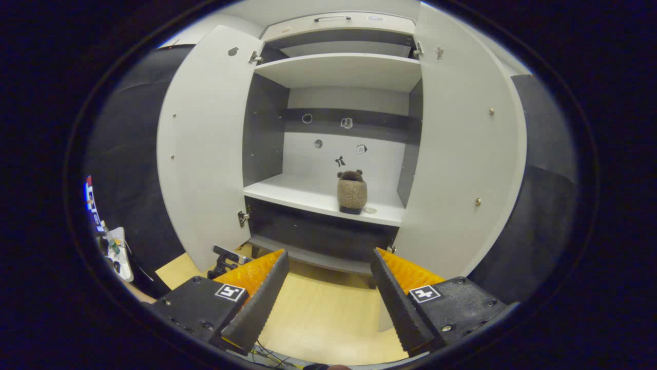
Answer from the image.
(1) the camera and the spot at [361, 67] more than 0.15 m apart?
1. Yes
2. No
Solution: 1
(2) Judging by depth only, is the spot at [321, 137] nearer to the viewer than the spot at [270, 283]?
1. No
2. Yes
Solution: 1
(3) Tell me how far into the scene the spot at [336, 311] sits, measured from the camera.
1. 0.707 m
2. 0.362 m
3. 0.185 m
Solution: 2
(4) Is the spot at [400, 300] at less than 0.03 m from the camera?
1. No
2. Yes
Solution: 1
